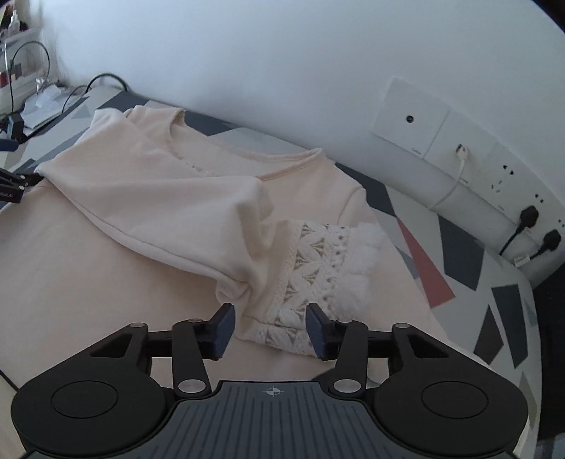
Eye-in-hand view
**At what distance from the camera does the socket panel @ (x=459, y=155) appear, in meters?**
0.277 m

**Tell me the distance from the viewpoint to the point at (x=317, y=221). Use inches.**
10.6 in

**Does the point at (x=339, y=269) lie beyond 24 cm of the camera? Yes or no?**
No

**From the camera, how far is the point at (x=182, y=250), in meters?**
0.190 m

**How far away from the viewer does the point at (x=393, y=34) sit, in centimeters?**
22.2 cm

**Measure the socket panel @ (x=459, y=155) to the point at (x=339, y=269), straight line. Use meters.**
0.282 m

